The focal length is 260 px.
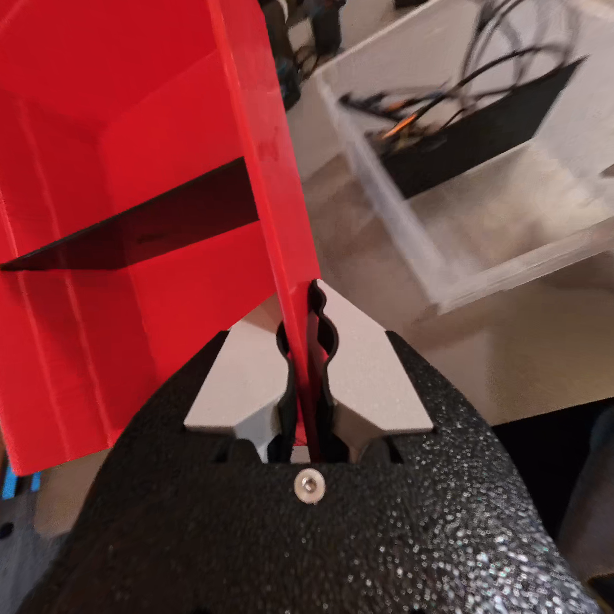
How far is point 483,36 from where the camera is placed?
30.4 centimetres

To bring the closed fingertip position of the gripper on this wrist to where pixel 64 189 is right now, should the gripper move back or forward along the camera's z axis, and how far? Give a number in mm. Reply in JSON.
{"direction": "forward", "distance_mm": 56}

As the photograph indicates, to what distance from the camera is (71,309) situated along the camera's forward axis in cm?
20.2

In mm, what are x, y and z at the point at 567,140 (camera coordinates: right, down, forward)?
(289, -185, 286)

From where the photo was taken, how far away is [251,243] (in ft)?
0.645

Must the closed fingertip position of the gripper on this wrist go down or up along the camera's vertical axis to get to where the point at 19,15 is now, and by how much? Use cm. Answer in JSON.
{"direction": "up", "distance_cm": 16.0}

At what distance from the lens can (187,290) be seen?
8.63 inches

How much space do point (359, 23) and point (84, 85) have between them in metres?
0.507

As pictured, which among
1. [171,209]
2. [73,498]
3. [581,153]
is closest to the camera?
[171,209]

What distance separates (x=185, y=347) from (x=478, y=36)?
1.488 feet

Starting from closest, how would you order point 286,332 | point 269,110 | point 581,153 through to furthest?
1. point 286,332
2. point 269,110
3. point 581,153

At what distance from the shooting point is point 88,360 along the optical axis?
20.6cm

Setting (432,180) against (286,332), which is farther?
(432,180)

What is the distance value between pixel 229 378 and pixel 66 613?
0.047 metres

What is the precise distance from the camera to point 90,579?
0.039 m

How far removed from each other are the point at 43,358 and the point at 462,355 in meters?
0.346

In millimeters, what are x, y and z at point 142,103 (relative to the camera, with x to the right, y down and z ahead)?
(-134, -166, 209)

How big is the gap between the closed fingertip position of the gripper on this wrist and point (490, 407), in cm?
21.0

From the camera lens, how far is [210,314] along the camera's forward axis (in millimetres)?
214

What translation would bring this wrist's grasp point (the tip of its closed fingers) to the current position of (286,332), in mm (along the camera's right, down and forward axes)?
(-8, 25, -53)

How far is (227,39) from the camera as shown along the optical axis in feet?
0.296

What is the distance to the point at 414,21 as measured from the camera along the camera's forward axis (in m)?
0.337

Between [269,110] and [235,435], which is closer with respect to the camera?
[235,435]

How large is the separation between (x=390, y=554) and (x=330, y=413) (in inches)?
1.30

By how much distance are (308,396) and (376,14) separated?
0.670 m

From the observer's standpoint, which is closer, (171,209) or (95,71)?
(171,209)

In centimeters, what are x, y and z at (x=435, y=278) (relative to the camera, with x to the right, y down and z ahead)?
(13.9, -3.1, 27.9)
